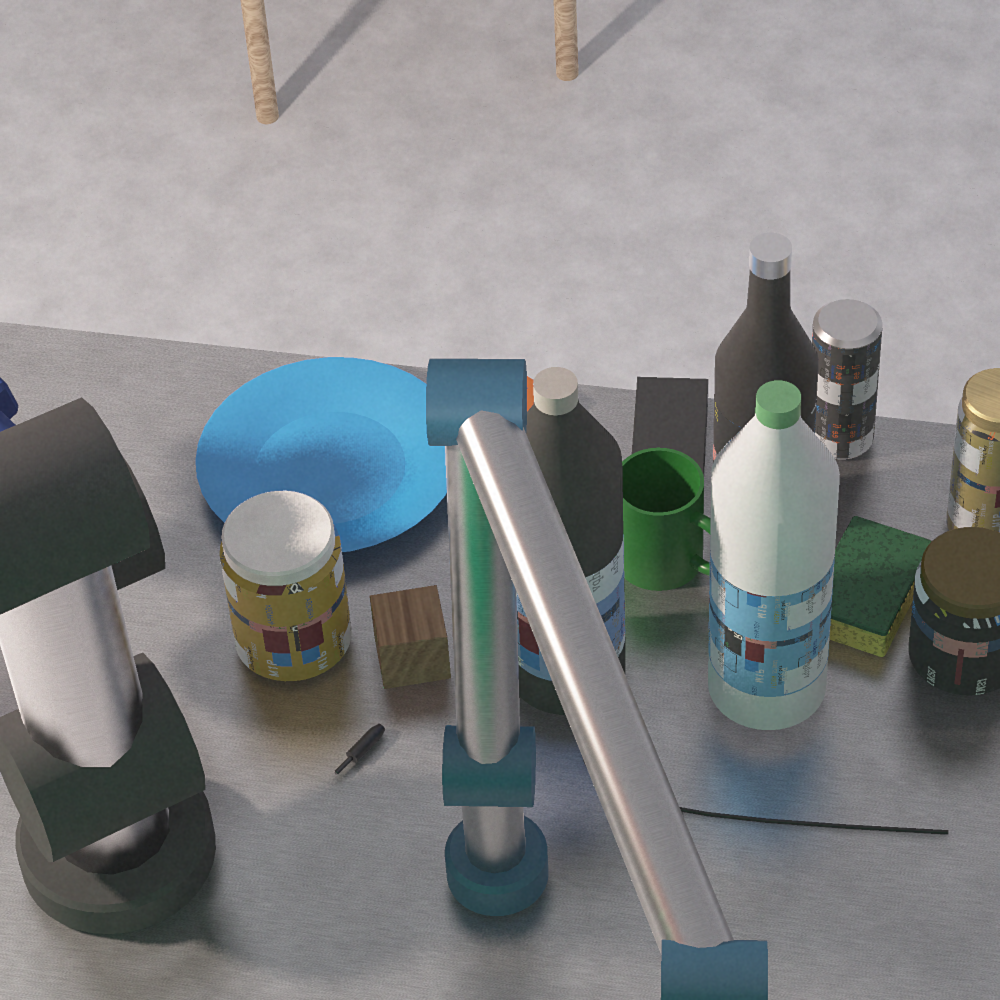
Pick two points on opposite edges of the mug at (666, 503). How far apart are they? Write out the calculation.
Actual size ≈ 10.8 cm
Endpoints: (665, 448), (668, 589)
Size in pixels = √((668 − 665)² + (589 − 448)²) = 141 px
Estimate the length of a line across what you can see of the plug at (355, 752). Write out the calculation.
Actual size ≈ 5.1 cm
Endpoints: (335, 773), (382, 726)
Size in pixels = √((382 − 335)² + (773 − 726)²) = 66 px
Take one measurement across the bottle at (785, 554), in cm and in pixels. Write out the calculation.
Actual size ≈ 8.6 cm
Endpoints: (710, 553), (834, 556)
Size in pixels = √((834 − 710)² + (556 − 553)²) = 124 px
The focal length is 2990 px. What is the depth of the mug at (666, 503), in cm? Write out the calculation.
Distance from the camera = focal length × actual size / size in pixels = 2990 × 10.8 / 141 = 229.0 cm
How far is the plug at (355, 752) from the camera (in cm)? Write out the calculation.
Distance from the camera = focal length × actual size / size in pixels = 2990 × 5.1 / 66 = 231.0 cm
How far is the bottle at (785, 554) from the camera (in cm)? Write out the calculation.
Distance from the camera = focal length × actual size / size in pixels = 2990 × 8.6 / 124 = 207.4 cm
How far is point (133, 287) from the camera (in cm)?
353.2
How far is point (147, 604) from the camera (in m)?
2.301
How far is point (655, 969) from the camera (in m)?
2.065
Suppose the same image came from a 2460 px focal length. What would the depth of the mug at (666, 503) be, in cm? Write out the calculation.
Distance from the camera = focal length × actual size / size in pixels = 2460 × 10.8 / 141 = 188.4 cm
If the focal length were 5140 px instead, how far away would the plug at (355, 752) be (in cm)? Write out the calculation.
Distance from the camera = focal length × actual size / size in pixels = 5140 × 5.1 / 66 = 397.2 cm
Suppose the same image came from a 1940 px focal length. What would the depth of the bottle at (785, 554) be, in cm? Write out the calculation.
Distance from the camera = focal length × actual size / size in pixels = 1940 × 8.6 / 124 = 134.5 cm
